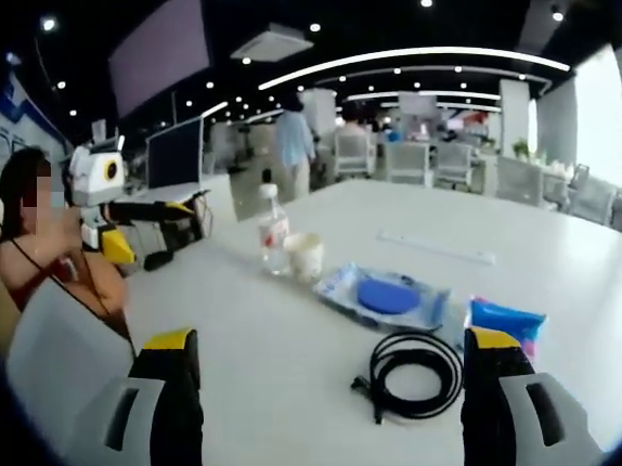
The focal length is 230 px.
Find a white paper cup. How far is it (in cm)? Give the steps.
Pixel: (305, 247)
Edge pixels: (303, 233), (303, 281)
Span in the image = 281 - 233 = 48 px
Actual span: about 8.7 cm
Depth = focal length * actual span / span in the image = 230 * 8.7 / 48 = 41.7 cm
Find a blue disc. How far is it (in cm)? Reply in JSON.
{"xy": [384, 298], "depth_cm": 34.5}
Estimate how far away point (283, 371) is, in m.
0.246
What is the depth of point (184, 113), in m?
4.013
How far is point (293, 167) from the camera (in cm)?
271.7
